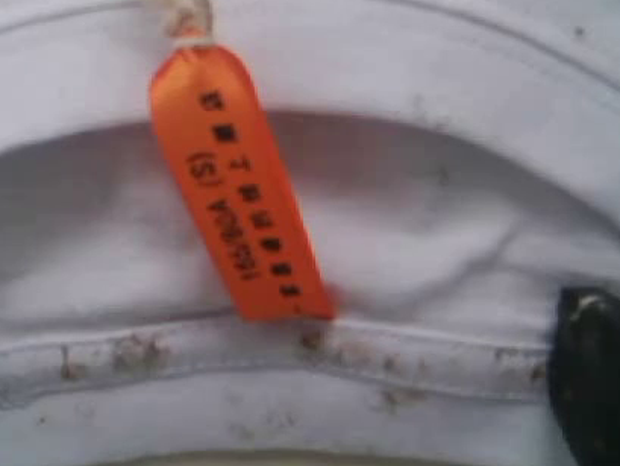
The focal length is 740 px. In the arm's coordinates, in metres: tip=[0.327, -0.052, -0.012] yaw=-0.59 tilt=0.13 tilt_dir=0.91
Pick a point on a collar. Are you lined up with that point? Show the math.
Collar: at (270, 383)
Where the gripper would land: (261, 338)
Offset right in the picture ≈ 0.001 m
Offset up in the picture ≈ -0.009 m
Picture right, in the arm's axes = (cos(yaw), sin(yaw)) = (cos(-0.59), sin(-0.59)) = (0.831, -0.556)
Picture up, in the arm's axes = (-sin(yaw), cos(yaw)) = (0.556, 0.831)
Move = offset right · picture right + offset up · picture up = 0.001 · (0.831, -0.556) + (-0.009) · (0.556, 0.831) = (-0.004, -0.008) m
New position = tip + move = (0.327, -0.052) + (-0.004, -0.008) = (0.323, -0.060) m
Distance to move = √((-0.004)² + (-0.008)²) = 0.009 m
Lined up (within 0.02 m)? 0.009 < 0.02, so yes
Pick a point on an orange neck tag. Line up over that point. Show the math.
Orange neck tag: at (237, 185)
Where the gripper would land: (261, 338)
Offset right in the picture ≈ -0.004 m
Offset up in the picture ≈ 0.030 m
Picture right, in the arm's axes = (cos(yaw), sin(yaw)) = (cos(-0.59), sin(-0.59)) = (0.831, -0.556)
Picture up, in the arm's axes = (-sin(yaw), cos(yaw)) = (0.556, 0.831)
Move = offset right · picture right + offset up · picture up = -0.004 · (0.831, -0.556) + 0.030 · (0.556, 0.831) = (0.013, 0.027) m
New position = tip + move = (0.327, -0.052) + (0.013, 0.027) = (0.340, -0.025) m
Distance to move = √(0.013² + 0.027²) = 0.030 m
Lined up to begin with (within 0.02 m)? 0.030 ≥ 0.02, so no
